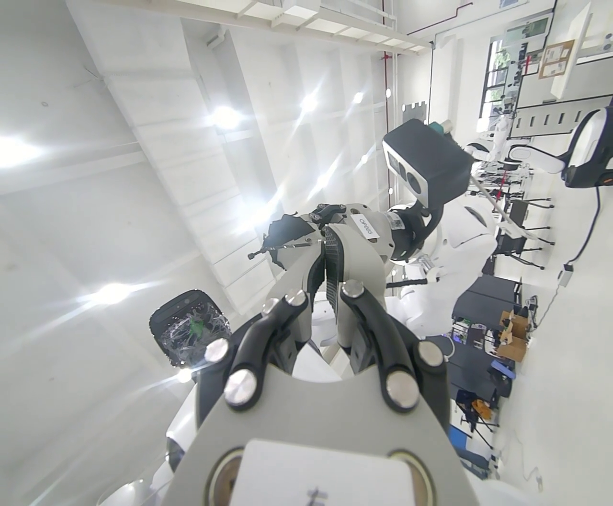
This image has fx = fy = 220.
* **camera depth of pixel column 156, row 169:** 3.61 m.
* **pixel column 137, row 56 depth value:** 3.21 m.
* **nearest pick (pixel column 535, row 352, pixel column 495, row 301):** Pixel column 535, row 352.
* **pixel column 96, row 439 camera range:** 3.58 m.
* **Euclidean distance pixel column 131, row 350 to pixel column 535, row 352:** 6.42 m.
* **depth of pixel column 131, row 350:** 3.81 m.
* **3D dist pixel column 156, row 169 to pixel column 137, row 56:** 1.62 m.
